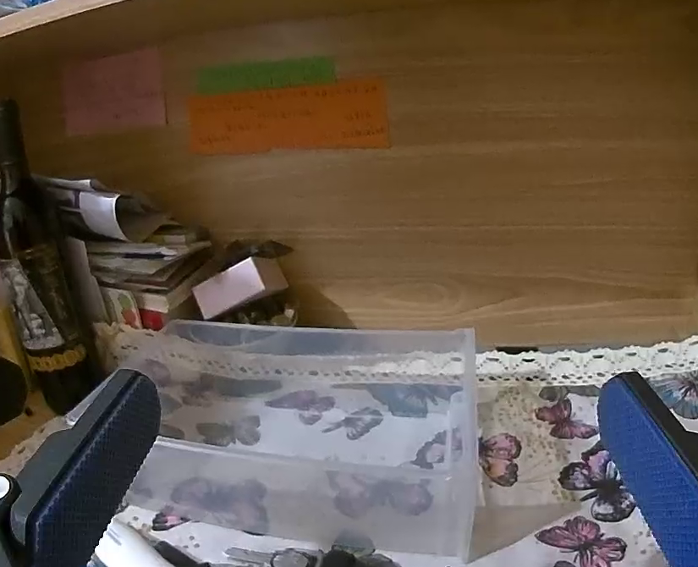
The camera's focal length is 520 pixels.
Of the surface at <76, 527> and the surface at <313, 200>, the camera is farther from the surface at <313, 200>.
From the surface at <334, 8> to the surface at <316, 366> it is 12.3 inches.
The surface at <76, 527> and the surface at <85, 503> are 0.2 inches apart.
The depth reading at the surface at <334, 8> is 15.7 inches.
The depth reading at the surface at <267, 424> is 16.3 inches.
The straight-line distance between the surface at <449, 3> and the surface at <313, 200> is 9.0 inches.
